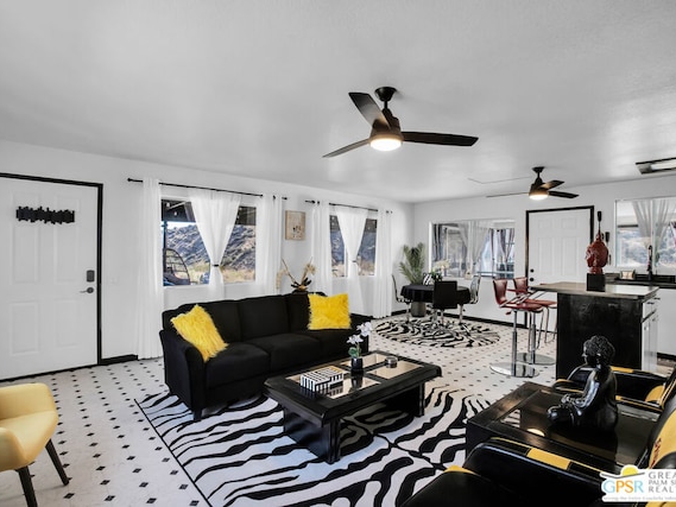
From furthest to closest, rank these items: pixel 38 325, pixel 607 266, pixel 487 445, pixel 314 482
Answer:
pixel 607 266 > pixel 38 325 > pixel 314 482 > pixel 487 445

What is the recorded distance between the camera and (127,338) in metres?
4.48

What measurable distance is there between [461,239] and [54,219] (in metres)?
7.19

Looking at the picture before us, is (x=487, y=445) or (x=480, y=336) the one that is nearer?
(x=487, y=445)

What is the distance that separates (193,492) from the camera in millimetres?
2106

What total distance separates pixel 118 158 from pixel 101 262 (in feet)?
4.26

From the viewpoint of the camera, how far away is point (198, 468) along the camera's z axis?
234 centimetres

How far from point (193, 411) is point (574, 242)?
20.5ft

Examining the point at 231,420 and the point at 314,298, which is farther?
the point at 314,298

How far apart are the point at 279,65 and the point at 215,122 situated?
1226mm

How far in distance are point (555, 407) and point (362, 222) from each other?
556cm

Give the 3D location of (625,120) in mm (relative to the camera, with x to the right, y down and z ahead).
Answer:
(2343, -1086, 3019)

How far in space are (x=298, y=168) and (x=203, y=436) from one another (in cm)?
335

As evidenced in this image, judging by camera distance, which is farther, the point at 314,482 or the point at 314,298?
the point at 314,298

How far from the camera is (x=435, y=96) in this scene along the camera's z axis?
2.59 metres

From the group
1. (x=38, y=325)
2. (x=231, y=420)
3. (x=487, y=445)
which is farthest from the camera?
(x=38, y=325)

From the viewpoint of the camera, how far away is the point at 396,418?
121 inches

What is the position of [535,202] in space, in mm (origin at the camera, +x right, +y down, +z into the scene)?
(3538, -918, 6608)

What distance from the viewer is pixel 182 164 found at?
15.5 ft

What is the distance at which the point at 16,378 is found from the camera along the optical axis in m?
3.79

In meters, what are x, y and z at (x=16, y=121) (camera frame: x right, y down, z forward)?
(-2.84, -1.16, 3.13)

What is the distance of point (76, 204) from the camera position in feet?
13.6

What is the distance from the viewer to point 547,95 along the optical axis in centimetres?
258
